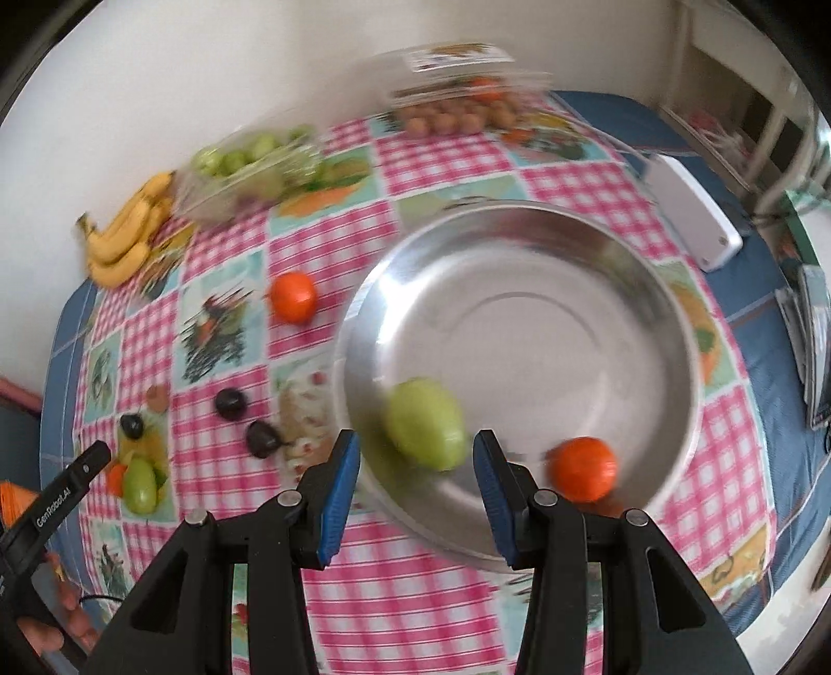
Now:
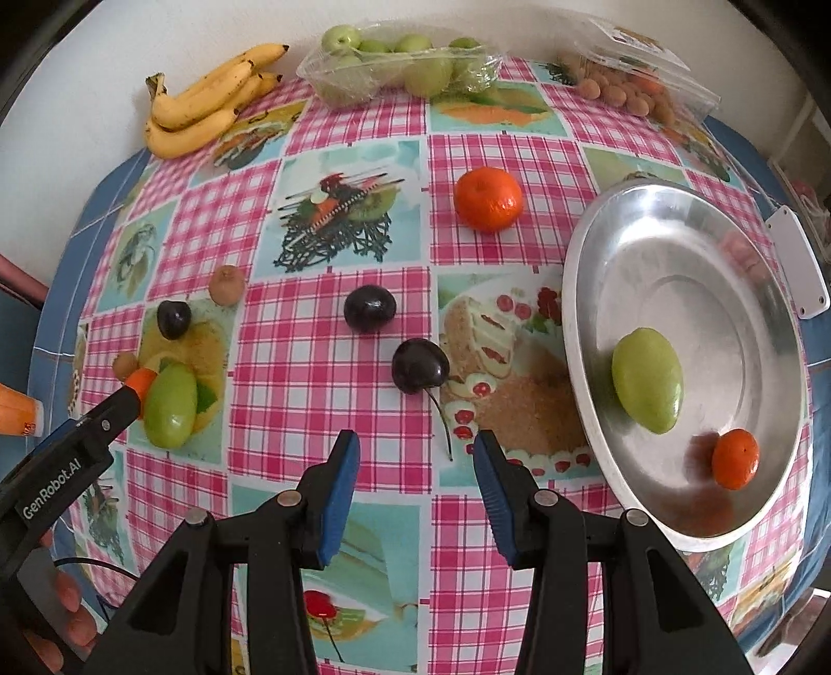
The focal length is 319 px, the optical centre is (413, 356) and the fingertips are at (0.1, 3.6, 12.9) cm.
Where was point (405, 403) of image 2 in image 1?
[264, 465]
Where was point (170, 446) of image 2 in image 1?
[145, 513]
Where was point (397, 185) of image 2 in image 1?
[247, 297]
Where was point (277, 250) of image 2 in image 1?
[183, 366]
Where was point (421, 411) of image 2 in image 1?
[273, 469]
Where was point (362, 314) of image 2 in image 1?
[227, 409]
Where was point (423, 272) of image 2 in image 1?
[263, 368]
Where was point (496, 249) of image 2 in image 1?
[311, 334]
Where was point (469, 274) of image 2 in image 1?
[293, 361]
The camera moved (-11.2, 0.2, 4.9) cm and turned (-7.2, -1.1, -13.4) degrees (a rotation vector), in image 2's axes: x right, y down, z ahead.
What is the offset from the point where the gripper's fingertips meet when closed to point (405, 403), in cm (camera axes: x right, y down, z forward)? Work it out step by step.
In image 1: (264, 465)
Lens distortion: too large to triangulate
Depth by eye: about 16.1 cm
Right of the camera = (x - centre x) * depth / focal length = (405 - 413) * 16.1 / 319 = -0.4 cm
Down from the camera = (y - centre y) * depth / focal length = (403 - 356) * 16.1 / 319 = 2.4 cm
From the fingertips = (right, down, depth) - fingertips = (-0.4, 2.4, 16.1) - (0.1, 3.6, 12.9) = (-0.5, -1.2, 3.2) cm
Would the fingertips close on that exact spot? no
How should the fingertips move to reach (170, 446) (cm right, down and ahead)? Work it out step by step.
In image 1: (145, 513)
Lens distortion: too large to triangulate
Depth by eye: about 14.7 cm
Right of the camera: about -14.8 cm
Down from the camera: about 5.5 cm
From the fingertips = (right, down, depth) - fingertips = (-14.8, 5.5, 14.7) - (0.1, 3.6, 12.9) = (-14.9, 1.9, 1.8) cm
Would the fingertips close on that exact spot? no
